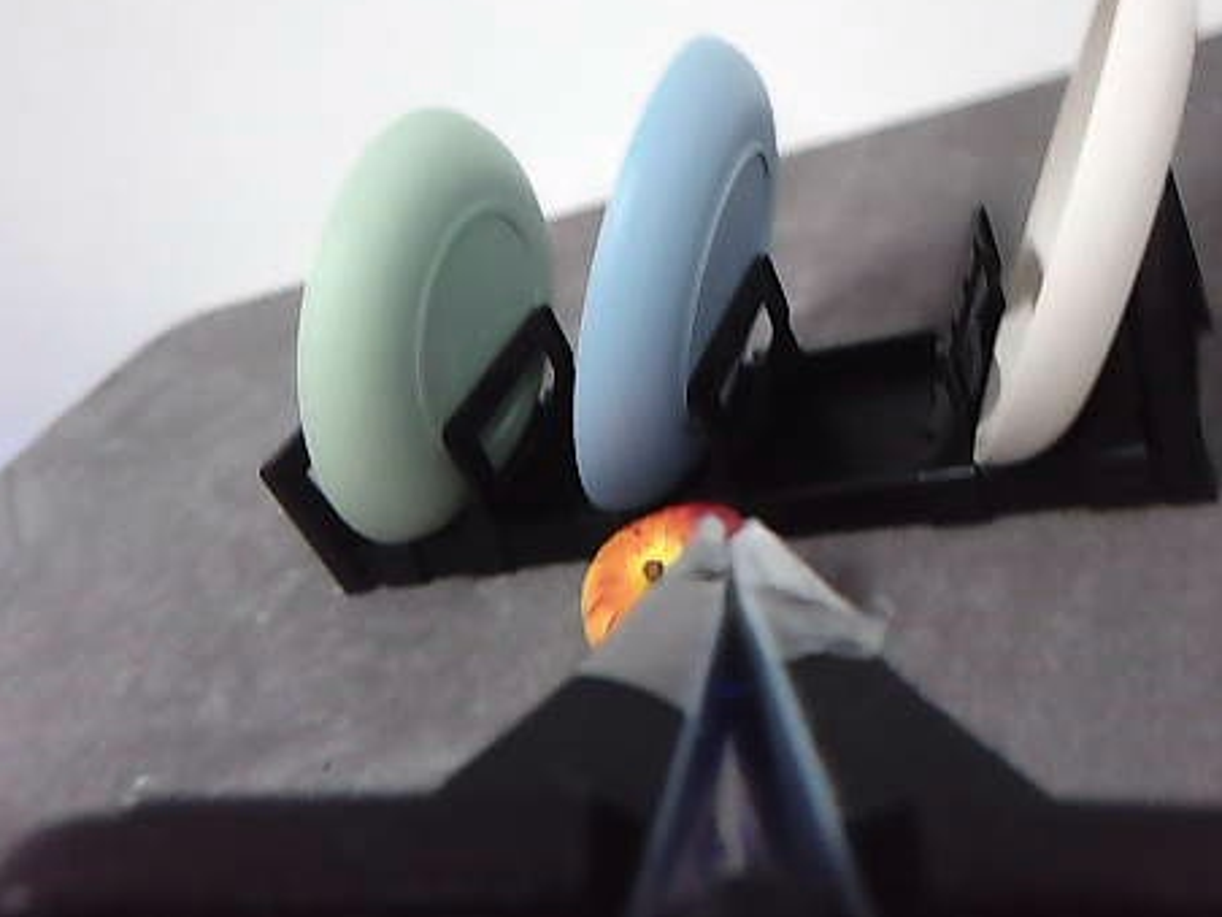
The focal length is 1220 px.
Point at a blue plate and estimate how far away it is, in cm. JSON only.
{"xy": [685, 233], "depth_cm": 42.2}
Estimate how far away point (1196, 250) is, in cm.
54.7
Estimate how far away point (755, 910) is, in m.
0.103
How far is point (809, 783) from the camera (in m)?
0.083
